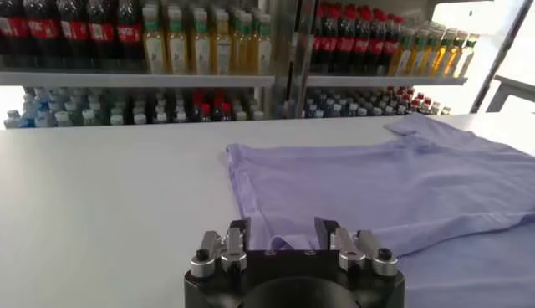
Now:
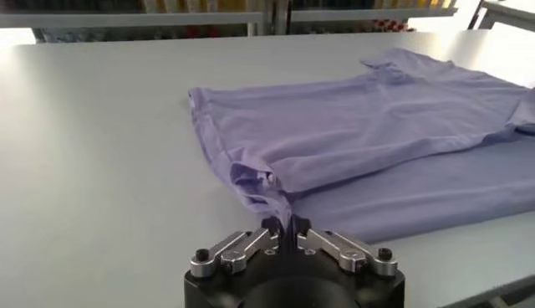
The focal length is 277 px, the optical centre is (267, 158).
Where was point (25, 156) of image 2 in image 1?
out of view
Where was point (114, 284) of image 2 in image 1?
out of view
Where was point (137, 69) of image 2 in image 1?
[143, 173]
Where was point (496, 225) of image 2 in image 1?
out of view
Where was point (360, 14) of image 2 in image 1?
[374, 81]
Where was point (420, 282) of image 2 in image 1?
out of view
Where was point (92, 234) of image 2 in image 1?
out of view
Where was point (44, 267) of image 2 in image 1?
out of view
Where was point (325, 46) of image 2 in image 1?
[368, 135]
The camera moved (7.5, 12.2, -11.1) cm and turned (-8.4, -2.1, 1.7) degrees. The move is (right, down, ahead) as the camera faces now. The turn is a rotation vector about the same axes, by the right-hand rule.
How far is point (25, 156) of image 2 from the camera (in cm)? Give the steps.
Match in image 1: out of view, so can't triangulate
Estimated depth ≈ 28.7 cm
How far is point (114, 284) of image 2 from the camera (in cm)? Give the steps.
Match in image 1: out of view, so can't triangulate
Estimated depth ≈ 19.6 cm
